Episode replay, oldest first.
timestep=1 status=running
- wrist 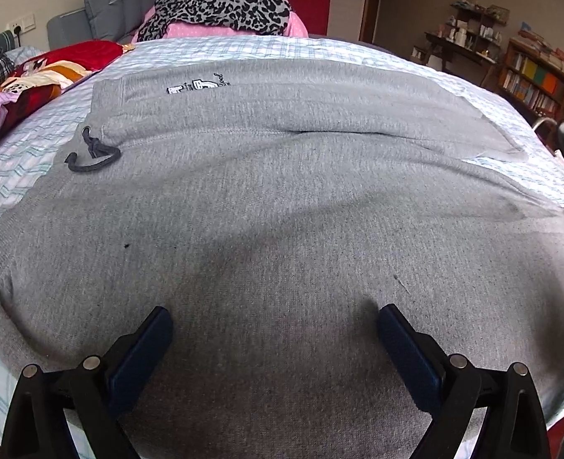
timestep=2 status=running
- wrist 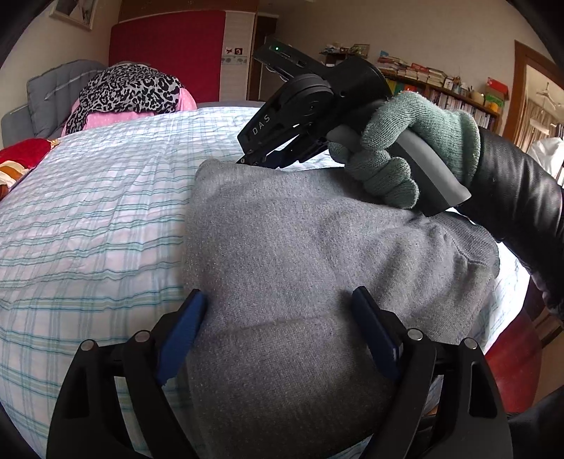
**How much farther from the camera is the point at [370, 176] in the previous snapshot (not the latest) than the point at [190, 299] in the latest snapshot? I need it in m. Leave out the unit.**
0.092

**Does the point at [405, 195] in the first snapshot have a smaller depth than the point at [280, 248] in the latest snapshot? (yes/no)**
no

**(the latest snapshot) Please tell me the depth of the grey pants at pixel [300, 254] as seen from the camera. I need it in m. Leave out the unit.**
0.119

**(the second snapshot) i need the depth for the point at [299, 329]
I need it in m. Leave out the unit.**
0.088

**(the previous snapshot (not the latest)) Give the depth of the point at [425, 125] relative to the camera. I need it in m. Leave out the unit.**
0.307

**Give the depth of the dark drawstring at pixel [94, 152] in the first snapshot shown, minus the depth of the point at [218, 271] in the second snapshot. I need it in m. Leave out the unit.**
0.053

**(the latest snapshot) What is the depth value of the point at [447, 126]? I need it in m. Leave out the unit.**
0.112

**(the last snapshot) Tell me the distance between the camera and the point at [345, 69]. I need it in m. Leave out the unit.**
0.116

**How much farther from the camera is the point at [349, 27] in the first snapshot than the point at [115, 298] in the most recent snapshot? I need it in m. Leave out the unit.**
2.619

